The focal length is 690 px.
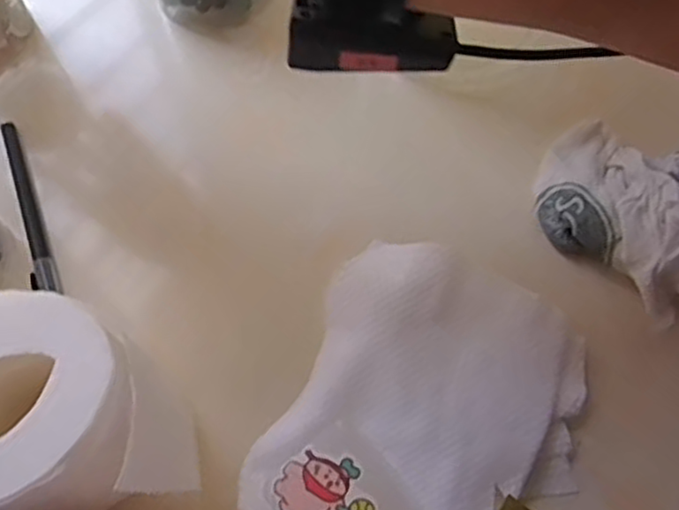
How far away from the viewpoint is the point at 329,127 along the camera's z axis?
420 millimetres

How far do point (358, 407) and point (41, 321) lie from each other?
15.2 cm

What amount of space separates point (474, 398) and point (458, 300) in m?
0.05

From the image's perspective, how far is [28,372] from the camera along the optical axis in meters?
0.26

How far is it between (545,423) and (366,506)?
0.10 metres

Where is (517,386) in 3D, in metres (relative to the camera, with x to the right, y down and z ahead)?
(0.086, 0.063, 0.335)

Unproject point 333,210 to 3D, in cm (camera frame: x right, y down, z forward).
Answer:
(-0.4, -2.7, 42.1)

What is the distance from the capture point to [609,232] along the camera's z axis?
371mm

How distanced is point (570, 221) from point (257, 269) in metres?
0.18

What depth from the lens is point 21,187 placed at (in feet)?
1.29

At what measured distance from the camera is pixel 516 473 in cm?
32.9

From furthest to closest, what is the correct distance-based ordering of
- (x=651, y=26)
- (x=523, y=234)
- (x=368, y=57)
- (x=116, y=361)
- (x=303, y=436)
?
(x=523, y=234) > (x=303, y=436) > (x=368, y=57) > (x=116, y=361) > (x=651, y=26)

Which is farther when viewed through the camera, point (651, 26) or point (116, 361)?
point (116, 361)

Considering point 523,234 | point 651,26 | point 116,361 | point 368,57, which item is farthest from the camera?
point 523,234

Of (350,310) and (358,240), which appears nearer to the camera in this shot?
(350,310)

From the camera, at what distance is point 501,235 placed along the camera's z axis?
15.78 inches

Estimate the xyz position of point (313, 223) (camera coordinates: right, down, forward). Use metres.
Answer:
(-0.016, -0.020, 0.422)

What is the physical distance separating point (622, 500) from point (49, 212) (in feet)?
1.12

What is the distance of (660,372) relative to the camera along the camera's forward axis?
364 millimetres

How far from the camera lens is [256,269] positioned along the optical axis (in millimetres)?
421

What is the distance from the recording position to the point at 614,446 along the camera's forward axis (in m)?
0.35

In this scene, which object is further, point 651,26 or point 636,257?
point 636,257

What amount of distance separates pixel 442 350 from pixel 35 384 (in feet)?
0.60
